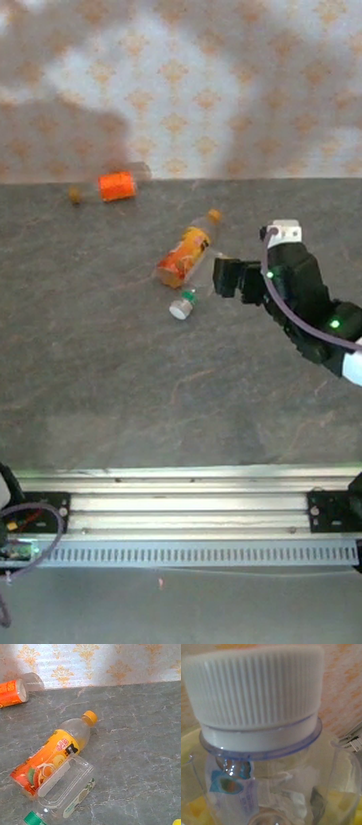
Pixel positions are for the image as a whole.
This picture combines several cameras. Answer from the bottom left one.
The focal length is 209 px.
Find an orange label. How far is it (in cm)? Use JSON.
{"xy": [7, 692], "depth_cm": 51.1}
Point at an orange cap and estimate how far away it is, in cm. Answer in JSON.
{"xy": [90, 718], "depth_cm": 41.4}
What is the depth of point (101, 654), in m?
0.475
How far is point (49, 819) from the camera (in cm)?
31.0
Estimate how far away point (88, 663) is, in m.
0.497
